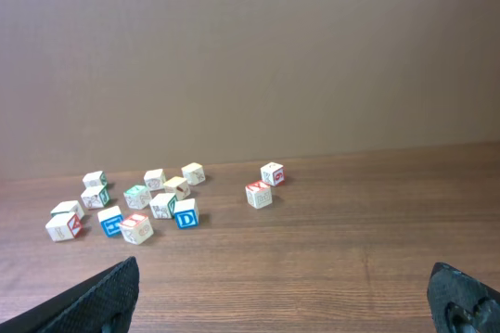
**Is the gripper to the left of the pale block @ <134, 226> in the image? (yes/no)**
No.

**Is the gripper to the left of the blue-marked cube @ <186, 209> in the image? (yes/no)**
No.

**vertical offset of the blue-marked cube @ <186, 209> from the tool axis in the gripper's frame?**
16.7 cm down.

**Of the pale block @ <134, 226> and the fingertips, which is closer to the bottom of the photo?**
The fingertips.

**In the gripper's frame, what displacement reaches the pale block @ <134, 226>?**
20.7 cm left; 17.7 cm down; 26.8 cm forward.

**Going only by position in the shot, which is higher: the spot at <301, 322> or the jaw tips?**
The jaw tips.

